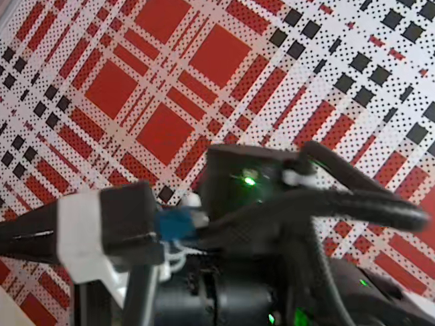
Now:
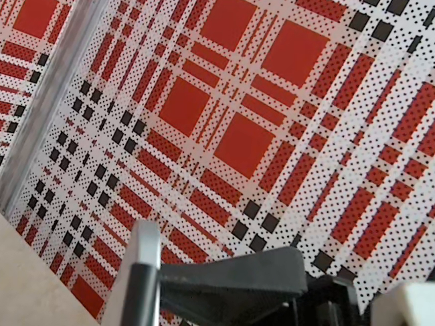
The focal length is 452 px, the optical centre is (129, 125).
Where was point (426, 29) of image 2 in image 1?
[330, 55]
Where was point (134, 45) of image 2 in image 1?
[66, 19]
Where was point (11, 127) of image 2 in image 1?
out of view
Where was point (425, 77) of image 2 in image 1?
[324, 96]
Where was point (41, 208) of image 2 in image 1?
out of view
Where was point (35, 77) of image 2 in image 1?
out of view
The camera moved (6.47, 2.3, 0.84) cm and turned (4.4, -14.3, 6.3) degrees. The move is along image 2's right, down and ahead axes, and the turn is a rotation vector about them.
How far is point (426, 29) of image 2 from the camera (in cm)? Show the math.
In image 1: (330, 55)
Lens distortion: small, but non-square pixels can throw off triangulation
Depth ≈ 55.1 cm
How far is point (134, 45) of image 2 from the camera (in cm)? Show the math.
In image 1: (66, 19)
Lens distortion: small, but non-square pixels can throw off triangulation
Depth ≈ 78.7 cm
